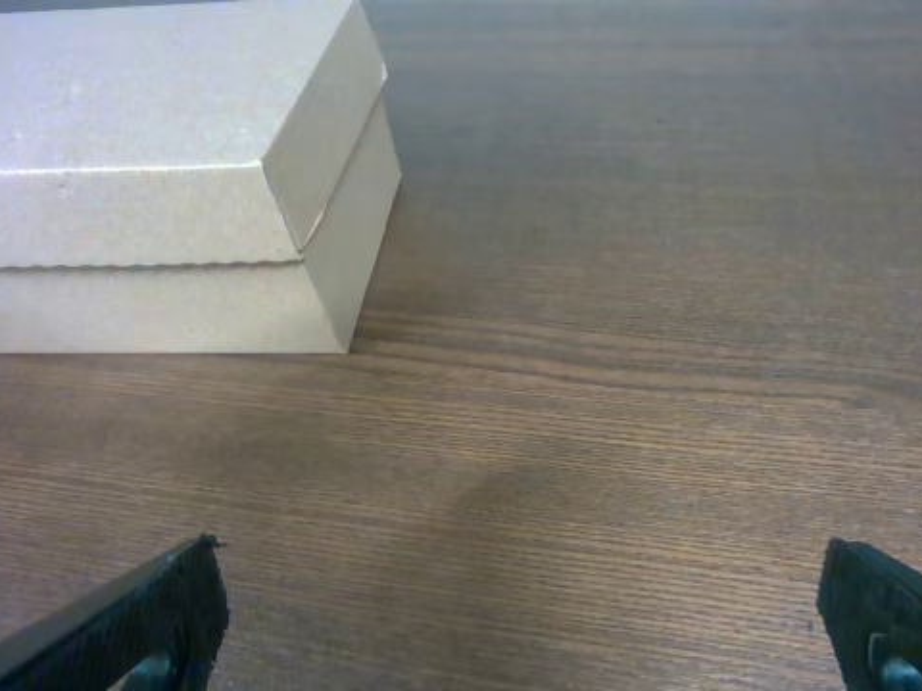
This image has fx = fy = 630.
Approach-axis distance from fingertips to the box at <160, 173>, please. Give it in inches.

5.4 inches.

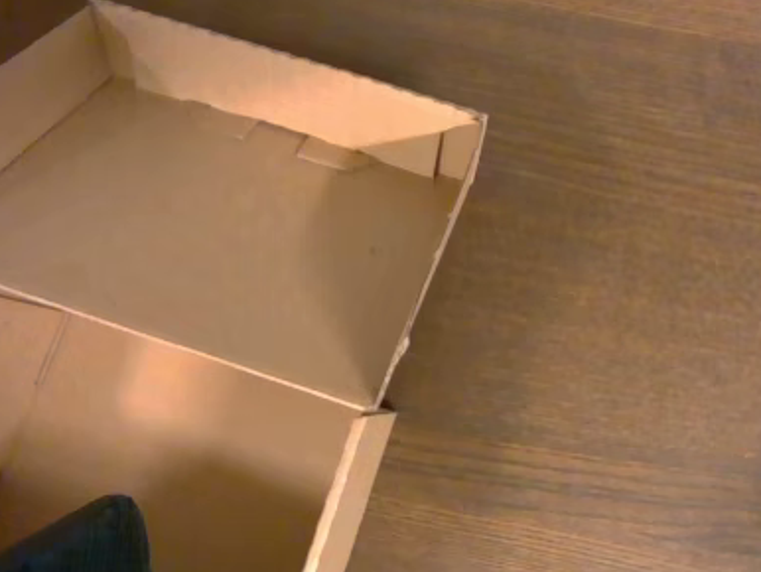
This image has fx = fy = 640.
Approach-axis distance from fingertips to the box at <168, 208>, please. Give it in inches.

7.9 inches.

